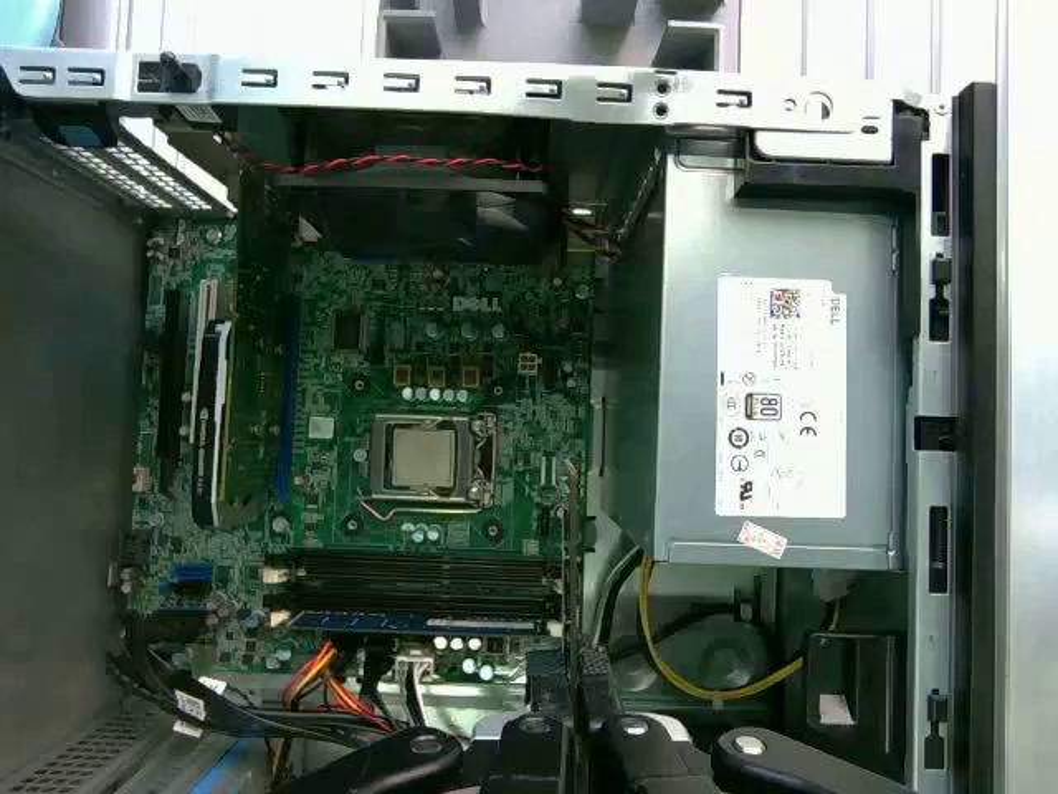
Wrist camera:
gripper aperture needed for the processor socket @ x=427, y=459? 4.5 centimeters
